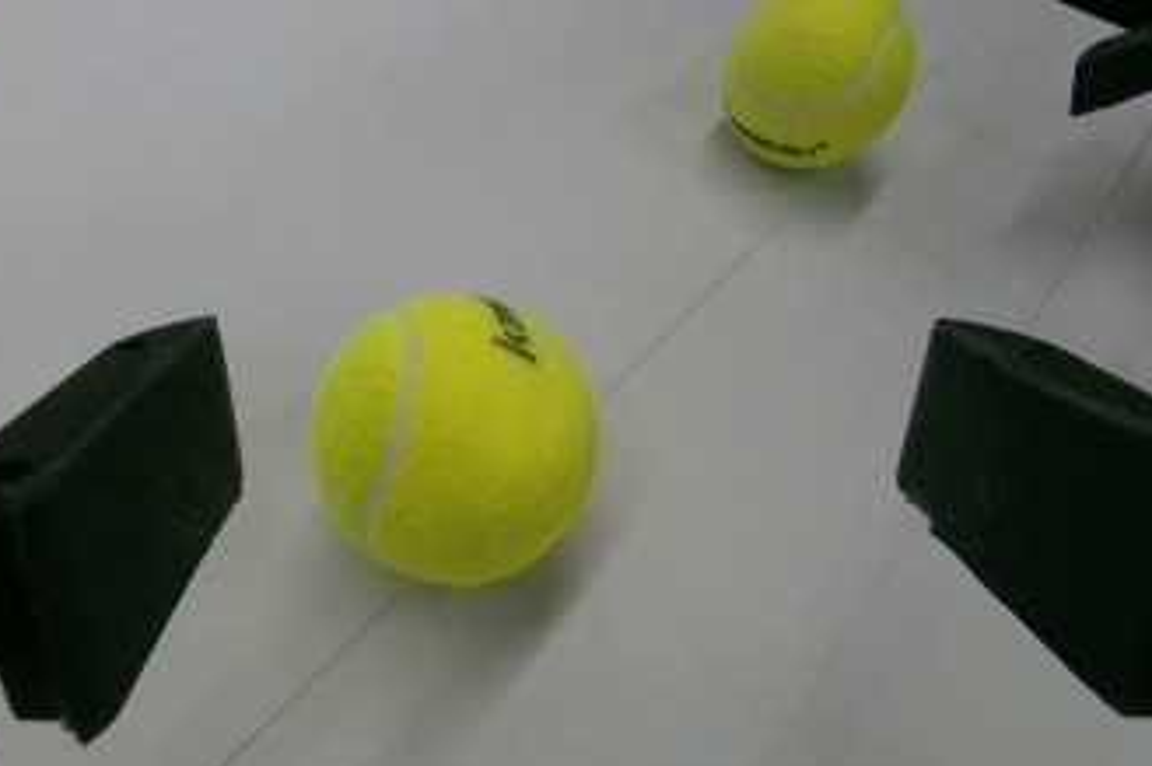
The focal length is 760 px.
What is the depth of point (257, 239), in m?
0.248
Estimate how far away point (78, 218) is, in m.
0.245
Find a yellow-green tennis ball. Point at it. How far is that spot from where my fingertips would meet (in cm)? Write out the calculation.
Where the fingertips would meet: pixel (555, 387), depth: about 10.8 cm
Yellow-green tennis ball: pixel (453, 414), depth: about 14.6 cm
Forward = object depth - fingertip depth = 14.6 - 10.8 = 3.8 cm
Right of the fingertips: about -1.8 cm
Down from the fingertips: about 0.4 cm
Distance = sqrt(forward^2 + right^2 + down^2) = sqrt(3.8^2 + (-1.8)^2 + 0.4^2) = 4.2 cm
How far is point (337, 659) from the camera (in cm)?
17.8
